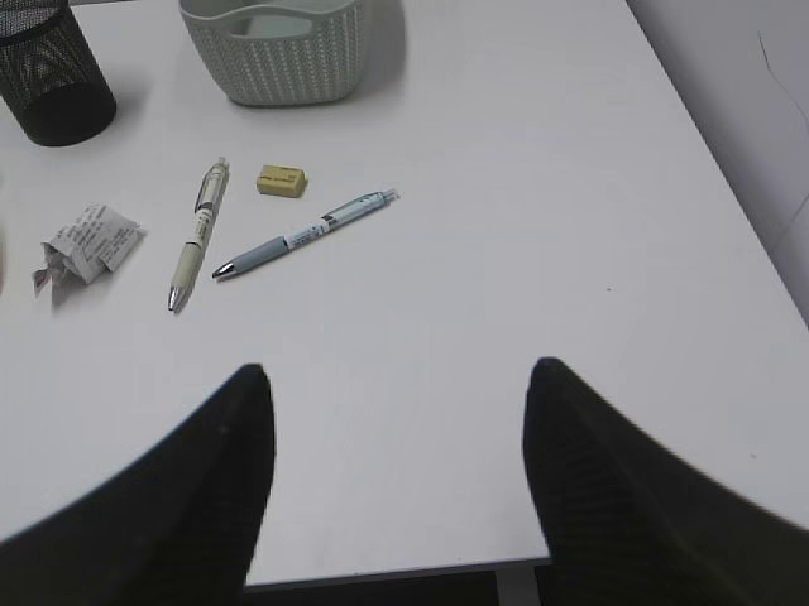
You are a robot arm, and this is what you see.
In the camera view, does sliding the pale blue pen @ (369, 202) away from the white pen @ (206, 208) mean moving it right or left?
right
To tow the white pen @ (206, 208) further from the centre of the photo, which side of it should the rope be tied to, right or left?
left
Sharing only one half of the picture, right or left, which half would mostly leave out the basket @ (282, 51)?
right
